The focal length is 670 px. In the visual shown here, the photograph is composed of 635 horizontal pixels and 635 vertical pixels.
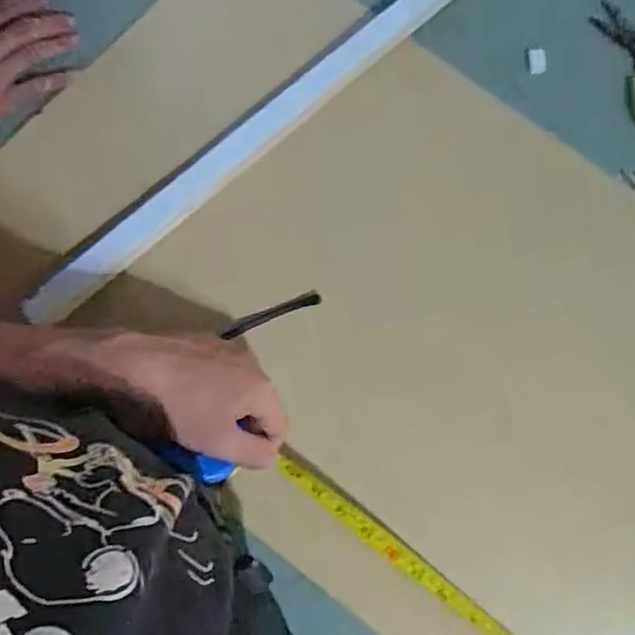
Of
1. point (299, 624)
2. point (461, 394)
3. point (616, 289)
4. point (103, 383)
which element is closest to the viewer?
point (103, 383)

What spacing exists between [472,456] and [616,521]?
0.15m

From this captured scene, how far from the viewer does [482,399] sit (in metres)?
0.63

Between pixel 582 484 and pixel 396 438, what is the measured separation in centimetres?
18.5

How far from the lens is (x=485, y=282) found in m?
0.59

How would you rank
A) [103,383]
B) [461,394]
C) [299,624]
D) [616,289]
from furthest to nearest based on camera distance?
[461,394], [616,289], [299,624], [103,383]

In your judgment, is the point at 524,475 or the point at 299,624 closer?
the point at 299,624

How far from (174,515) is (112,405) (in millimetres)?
142

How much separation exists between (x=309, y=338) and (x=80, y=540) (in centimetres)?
34.9

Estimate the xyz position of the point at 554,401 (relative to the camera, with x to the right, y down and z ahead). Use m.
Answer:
(0.226, 0.081, 0.619)

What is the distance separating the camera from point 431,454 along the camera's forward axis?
2.110 feet

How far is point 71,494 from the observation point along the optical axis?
0.30m

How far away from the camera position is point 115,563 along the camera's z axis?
0.27m

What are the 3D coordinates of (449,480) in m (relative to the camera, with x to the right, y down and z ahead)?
(0.131, 0.161, 0.644)

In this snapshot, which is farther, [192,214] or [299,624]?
[192,214]

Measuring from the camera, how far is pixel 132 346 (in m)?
0.46

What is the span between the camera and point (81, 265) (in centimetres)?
57.9

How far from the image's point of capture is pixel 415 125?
0.59 m

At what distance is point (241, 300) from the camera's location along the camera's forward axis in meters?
0.60

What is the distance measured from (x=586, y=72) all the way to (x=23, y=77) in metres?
0.53

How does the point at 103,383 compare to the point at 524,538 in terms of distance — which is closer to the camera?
the point at 103,383

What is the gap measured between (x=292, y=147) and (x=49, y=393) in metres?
0.30

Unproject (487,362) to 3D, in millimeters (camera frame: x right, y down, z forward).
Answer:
(160, 43, 617)
